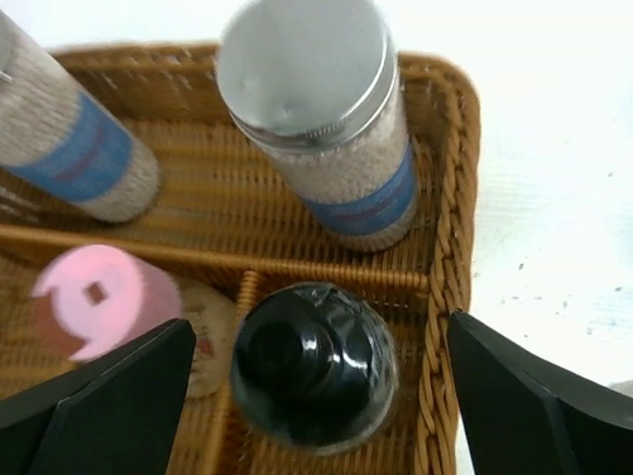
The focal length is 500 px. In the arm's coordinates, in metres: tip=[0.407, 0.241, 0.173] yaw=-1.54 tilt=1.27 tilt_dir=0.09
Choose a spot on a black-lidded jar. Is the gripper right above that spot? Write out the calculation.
Black-lidded jar: pixel (315, 365)
Spot straight below the gripper: (325, 335)
Offset right in the picture ~ -0.003 m
Offset up in the picture ~ -0.010 m
Picture right, in the arm's axes = (cos(yaw), sin(yaw)) = (cos(-1.54), sin(-1.54)) = (0.031, -1.000)
Picture up, in the arm's axes = (-sin(yaw), cos(yaw)) = (1.000, 0.031)
Move = offset right * picture right + offset up * picture up = -0.003 * (0.031, -1.000) + (-0.010) * (1.000, 0.031) = (-0.010, 0.003) m
Target = tip + move = (0.407, 0.241) + (-0.010, 0.003) = (0.397, 0.244) m
Length of the move = sqrt((-0.010)**2 + 0.003**2) = 0.010 m
Lined up (within 0.02 m)? 0.010 < 0.02, so yes
